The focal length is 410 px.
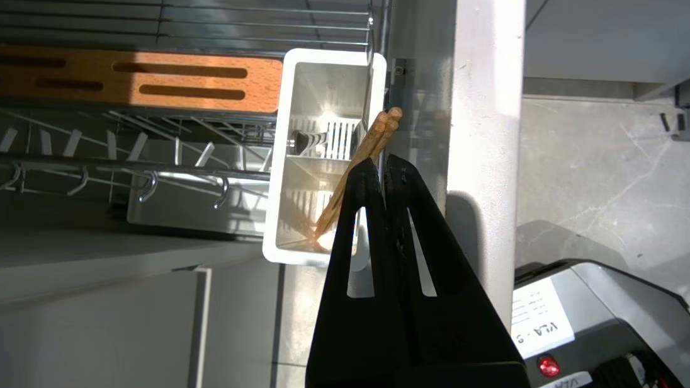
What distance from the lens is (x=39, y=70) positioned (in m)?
0.362

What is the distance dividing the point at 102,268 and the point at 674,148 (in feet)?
3.378

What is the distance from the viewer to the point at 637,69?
2.264 feet

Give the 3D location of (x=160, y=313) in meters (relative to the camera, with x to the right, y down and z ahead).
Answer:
(-0.180, 0.117, 0.392)

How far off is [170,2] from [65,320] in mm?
309

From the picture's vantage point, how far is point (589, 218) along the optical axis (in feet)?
2.788

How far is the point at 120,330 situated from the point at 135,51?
23.6 centimetres

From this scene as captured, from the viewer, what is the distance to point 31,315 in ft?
0.804

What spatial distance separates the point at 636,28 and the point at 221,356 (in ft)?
2.365

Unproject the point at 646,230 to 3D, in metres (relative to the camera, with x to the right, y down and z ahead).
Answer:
(0.629, 0.076, 0.847)

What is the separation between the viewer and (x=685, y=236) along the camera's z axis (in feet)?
2.776

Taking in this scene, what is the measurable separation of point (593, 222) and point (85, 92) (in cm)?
90.7

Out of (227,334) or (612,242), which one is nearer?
(227,334)

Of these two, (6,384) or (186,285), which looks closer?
(6,384)

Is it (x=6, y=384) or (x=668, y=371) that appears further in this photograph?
(x=668, y=371)

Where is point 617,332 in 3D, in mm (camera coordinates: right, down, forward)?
(395, 202, 585)

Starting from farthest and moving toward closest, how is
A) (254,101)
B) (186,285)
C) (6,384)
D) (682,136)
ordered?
(682,136) > (186,285) > (254,101) > (6,384)

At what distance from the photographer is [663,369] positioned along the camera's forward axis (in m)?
0.580

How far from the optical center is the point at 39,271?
26.2cm

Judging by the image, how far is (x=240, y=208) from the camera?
696mm

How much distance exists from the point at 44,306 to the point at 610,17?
2.287 feet

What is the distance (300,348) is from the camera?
86.9cm

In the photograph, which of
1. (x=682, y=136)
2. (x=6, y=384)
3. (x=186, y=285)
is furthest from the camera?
(x=682, y=136)
